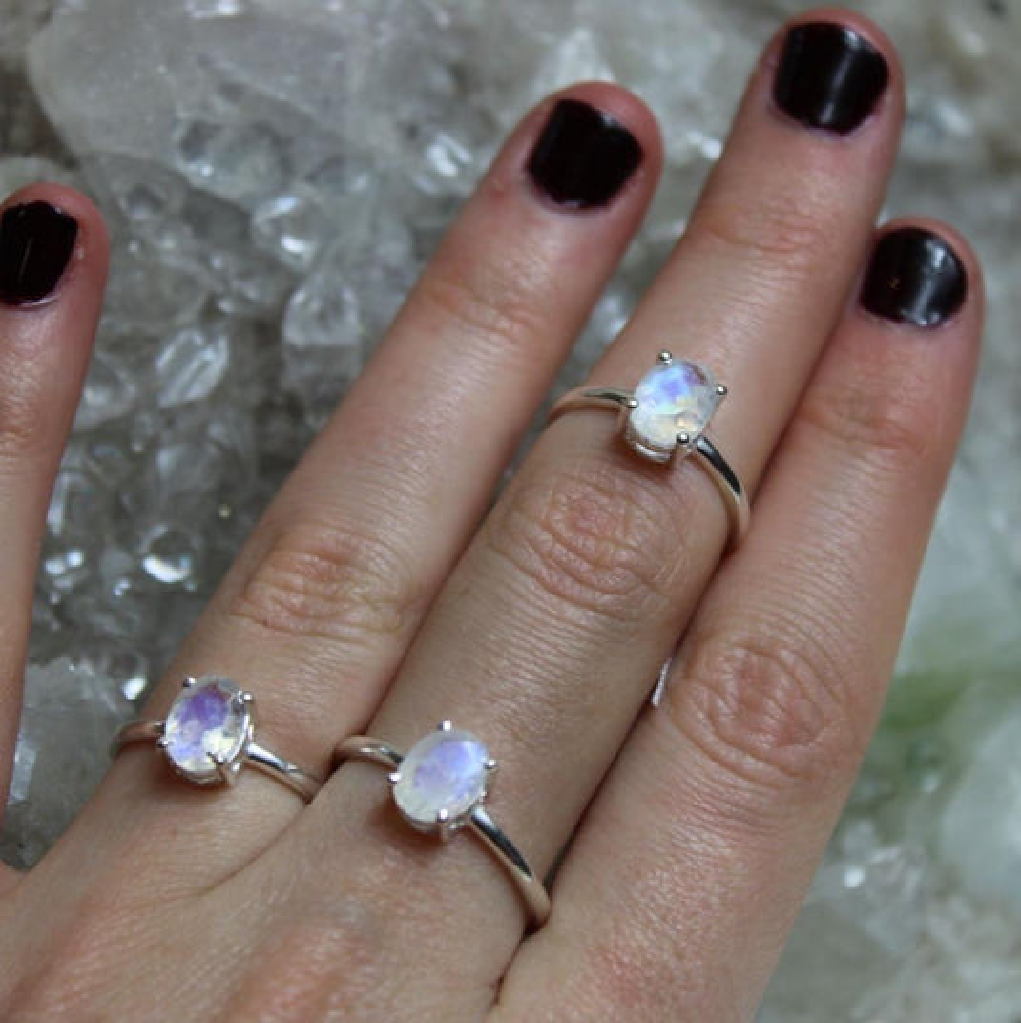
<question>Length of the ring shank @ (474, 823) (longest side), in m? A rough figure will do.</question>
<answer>About 0.02 m.</answer>
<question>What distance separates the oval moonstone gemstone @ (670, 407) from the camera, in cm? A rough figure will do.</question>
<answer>Somewhere near 18 cm.</answer>
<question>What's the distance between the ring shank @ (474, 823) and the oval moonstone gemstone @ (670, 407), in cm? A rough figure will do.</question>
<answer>About 4 cm, straight-line.</answer>
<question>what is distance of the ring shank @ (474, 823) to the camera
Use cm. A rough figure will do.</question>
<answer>Maybe 17 cm.</answer>
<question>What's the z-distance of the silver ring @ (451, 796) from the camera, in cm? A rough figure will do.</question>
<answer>17 cm.</answer>
